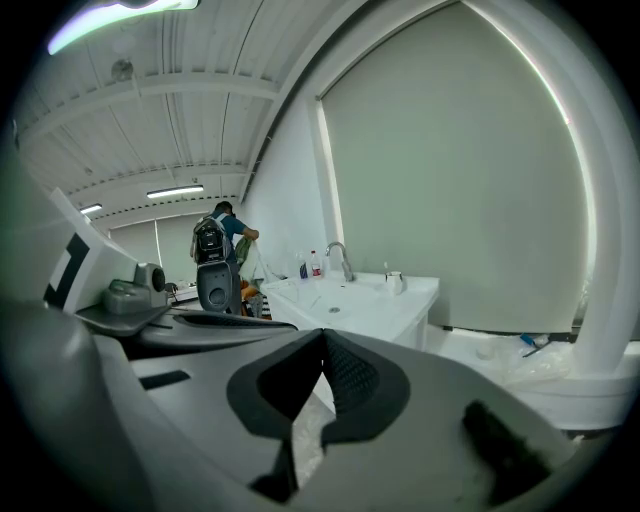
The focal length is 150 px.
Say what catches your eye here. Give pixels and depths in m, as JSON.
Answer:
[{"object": "cup", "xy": [395, 282], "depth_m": 0.611}]

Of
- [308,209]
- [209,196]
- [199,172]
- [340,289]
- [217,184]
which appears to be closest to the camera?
[340,289]

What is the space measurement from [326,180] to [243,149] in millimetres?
2207

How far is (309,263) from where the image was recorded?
3.925ft

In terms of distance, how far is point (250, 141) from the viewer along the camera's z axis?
6.809 ft

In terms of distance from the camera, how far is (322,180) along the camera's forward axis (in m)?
1.173

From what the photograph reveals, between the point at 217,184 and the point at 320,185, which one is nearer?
the point at 320,185

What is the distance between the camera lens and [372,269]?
1044 mm

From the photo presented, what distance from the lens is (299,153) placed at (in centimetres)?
132.5

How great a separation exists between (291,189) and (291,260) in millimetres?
807

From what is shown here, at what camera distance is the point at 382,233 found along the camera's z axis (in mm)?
945

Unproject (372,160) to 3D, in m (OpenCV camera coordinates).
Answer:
(0.341, -0.646, 0.904)

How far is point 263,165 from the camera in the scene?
2.317m

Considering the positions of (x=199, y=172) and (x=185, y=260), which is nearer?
(x=199, y=172)

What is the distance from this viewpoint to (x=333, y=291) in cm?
97.6

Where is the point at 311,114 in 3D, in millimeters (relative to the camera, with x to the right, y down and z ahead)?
(-104, -1349, 1136)

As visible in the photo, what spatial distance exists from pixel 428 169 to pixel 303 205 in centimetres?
104.7

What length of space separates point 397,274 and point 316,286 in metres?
0.641
